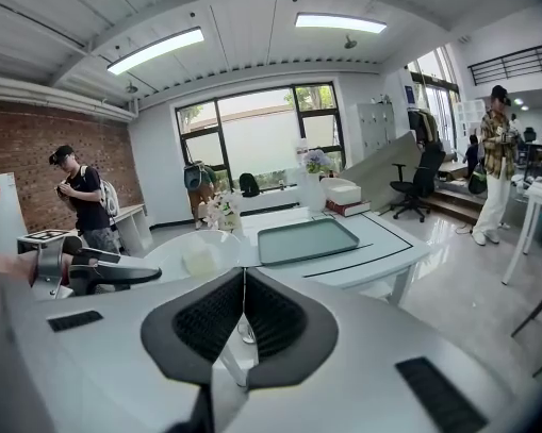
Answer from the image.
1. Please tell me the depth of the spot at pixel [198, 151] as seen from the camera. Answer in m. A rough figure will do.
3.1 m
2. Measure the spot at pixel [355, 57] to the spot at pixel [159, 176], straight line. Answer in m. A rough figure will do.
4.9 m
3. Which is the more distant of the spot at pixel [231, 152] and the spot at pixel [251, 50]?
The spot at pixel [231, 152]
